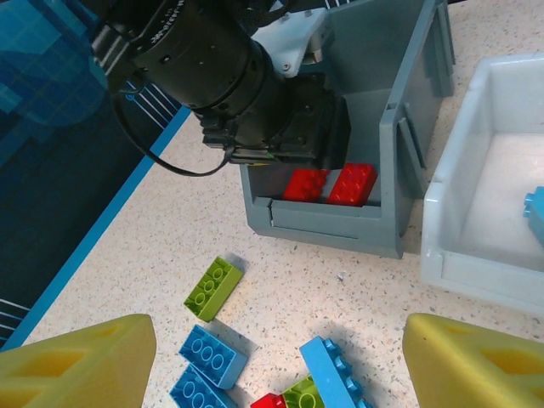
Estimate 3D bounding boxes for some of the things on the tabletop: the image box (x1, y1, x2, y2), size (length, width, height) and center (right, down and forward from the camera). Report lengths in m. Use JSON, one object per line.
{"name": "green toy brick", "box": [184, 257, 242, 322], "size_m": [0.063, 0.038, 0.023], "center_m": [-0.062, 0.094, 0.362]}

